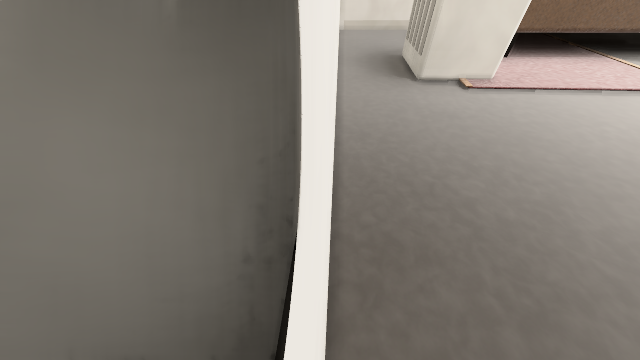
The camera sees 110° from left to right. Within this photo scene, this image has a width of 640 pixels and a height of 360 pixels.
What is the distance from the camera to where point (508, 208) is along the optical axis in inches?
28.39

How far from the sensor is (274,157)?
1.280 feet

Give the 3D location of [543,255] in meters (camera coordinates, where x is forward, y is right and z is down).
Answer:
(0.606, 0.597, 0.202)

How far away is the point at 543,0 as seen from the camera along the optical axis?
1.512 meters

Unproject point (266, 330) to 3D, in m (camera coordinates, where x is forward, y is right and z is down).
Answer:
(0.383, -0.090, 0.254)

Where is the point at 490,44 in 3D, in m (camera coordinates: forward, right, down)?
(1.316, 0.990, -0.787)

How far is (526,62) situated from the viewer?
167.8cm

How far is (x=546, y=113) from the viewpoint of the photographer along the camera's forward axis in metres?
1.159

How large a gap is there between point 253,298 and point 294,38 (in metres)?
0.535

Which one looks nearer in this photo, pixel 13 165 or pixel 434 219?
pixel 13 165

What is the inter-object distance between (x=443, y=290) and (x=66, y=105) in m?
0.672

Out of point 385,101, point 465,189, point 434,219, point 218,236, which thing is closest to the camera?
point 218,236

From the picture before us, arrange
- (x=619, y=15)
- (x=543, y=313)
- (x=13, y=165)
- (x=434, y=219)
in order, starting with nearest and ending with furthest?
(x=13, y=165) → (x=543, y=313) → (x=434, y=219) → (x=619, y=15)

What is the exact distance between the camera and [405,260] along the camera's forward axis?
60.0cm

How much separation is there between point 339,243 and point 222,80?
531 mm

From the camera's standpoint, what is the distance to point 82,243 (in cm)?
9.4

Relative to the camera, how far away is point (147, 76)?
123 mm

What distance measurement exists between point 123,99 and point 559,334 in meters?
0.793

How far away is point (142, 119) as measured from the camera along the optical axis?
0.121 metres

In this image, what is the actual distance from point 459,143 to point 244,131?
100.3 centimetres

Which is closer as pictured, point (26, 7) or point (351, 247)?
point (26, 7)

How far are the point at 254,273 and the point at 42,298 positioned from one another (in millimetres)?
244

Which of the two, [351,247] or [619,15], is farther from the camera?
[619,15]
